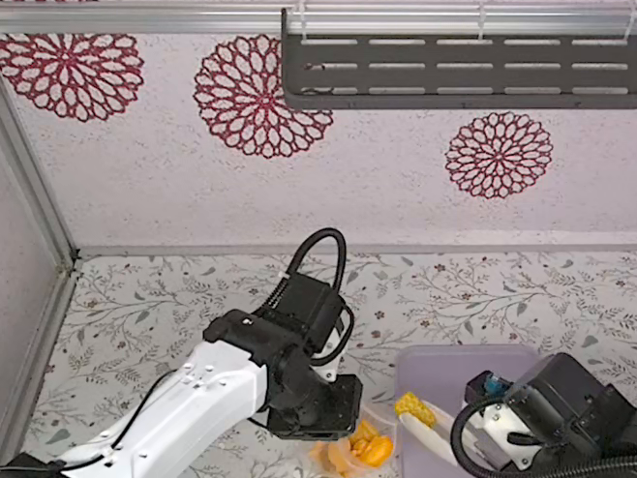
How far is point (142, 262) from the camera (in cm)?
122.9
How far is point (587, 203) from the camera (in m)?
1.227
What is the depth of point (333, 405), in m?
0.769
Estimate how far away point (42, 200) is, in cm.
116.5
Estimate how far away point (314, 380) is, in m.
0.731
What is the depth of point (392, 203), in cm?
122.4
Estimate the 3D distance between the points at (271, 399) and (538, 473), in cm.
24.4
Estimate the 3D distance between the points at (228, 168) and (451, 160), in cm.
35.8
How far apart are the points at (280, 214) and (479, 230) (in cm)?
34.9
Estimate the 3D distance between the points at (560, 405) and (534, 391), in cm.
2.2
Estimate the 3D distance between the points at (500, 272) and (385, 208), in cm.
22.2
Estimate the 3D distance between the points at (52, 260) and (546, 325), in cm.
84.9
